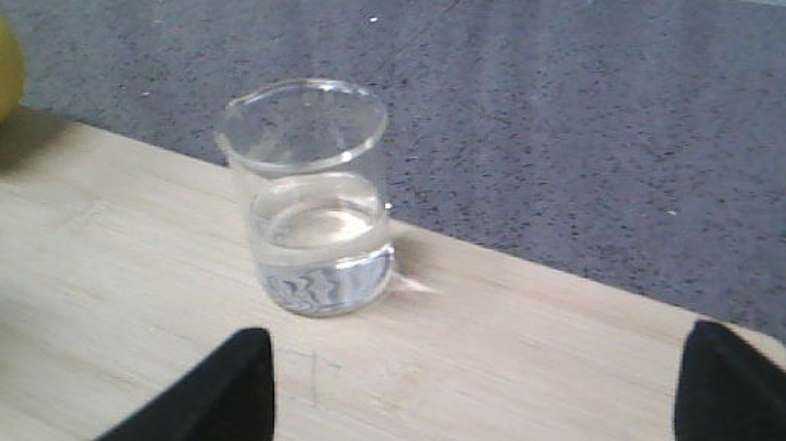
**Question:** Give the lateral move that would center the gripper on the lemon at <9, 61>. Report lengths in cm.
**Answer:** 18.7 left

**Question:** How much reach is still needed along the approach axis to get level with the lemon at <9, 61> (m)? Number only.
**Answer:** 0.199

